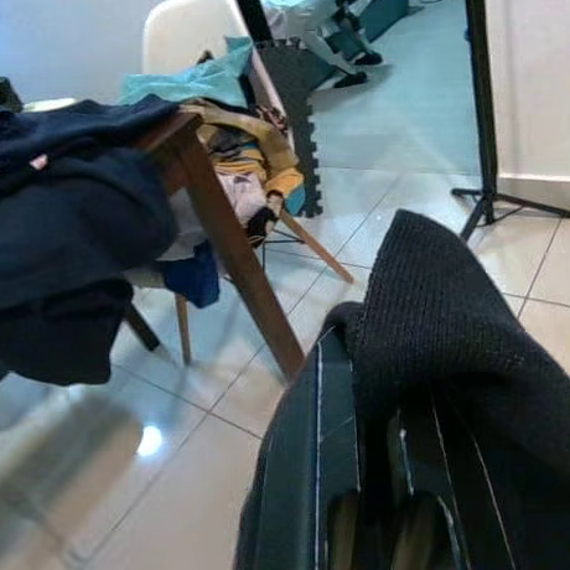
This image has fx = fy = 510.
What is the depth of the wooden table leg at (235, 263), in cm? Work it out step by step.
True span ~ 4.8 cm
Edge pixels: (226, 268), (254, 254)
Span in pixels = sqrt((254 - 226)**2 + (268 - 254)**2) = 31 px
Distance from the camera = focal length * true span / span in pixels = 510 * 4.8 / 31 = 79.0 cm
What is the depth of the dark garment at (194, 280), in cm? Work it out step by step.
True span ~ 9.4 cm
Edge pixels: (185, 260), (206, 306)
Span in pixels = sqrt((206 - 185)**2 + (306 - 260)**2) = 51 px
Distance from the camera = focal length * true span / span in pixels = 510 * 9.4 / 51 = 94.0 cm
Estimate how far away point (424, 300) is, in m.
0.08
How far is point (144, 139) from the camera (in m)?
0.63
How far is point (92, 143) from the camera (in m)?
0.59
